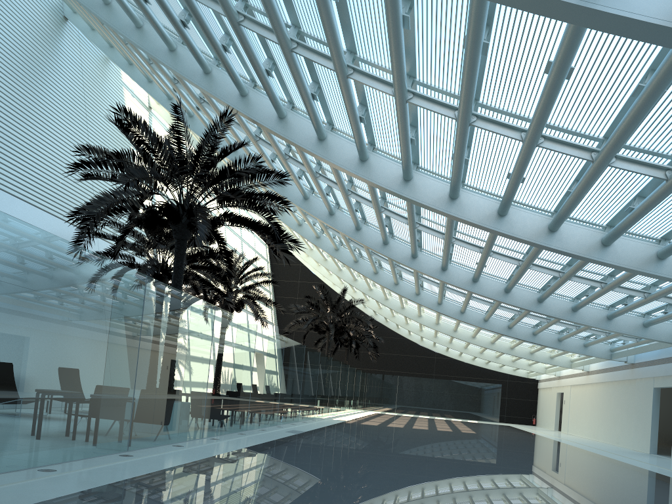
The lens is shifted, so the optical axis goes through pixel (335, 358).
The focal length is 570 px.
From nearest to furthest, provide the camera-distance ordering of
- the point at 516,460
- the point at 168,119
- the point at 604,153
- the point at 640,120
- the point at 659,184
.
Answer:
the point at 640,120 → the point at 604,153 → the point at 659,184 → the point at 516,460 → the point at 168,119

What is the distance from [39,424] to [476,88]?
22.6ft

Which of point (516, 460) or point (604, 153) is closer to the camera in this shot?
point (604, 153)

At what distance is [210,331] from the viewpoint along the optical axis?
11283mm

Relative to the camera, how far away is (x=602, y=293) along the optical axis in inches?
531

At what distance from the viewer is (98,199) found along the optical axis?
10.8 meters

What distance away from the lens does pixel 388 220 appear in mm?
15677

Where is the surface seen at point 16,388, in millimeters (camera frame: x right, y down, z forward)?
(-3394, 323, 6083)

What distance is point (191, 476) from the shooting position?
23.2ft

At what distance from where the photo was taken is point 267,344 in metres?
15.2

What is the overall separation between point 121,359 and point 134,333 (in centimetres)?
47

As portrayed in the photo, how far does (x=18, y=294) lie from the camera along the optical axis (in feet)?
19.7

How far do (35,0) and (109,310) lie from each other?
1607 centimetres

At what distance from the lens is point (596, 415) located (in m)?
26.0

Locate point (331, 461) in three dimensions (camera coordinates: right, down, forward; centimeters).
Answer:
(-9, 178, 994)

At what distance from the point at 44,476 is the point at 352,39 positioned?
680 centimetres

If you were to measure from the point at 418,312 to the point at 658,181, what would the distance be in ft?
63.5

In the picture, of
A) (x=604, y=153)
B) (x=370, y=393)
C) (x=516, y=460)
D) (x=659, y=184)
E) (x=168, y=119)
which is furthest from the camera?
(x=370, y=393)

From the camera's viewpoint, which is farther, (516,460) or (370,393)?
(370,393)

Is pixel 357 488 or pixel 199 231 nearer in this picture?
pixel 357 488

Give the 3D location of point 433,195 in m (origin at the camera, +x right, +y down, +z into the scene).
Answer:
(1.85, -3.09, 10.87)

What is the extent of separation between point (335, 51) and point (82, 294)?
4577mm

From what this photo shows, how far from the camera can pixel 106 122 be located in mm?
21331
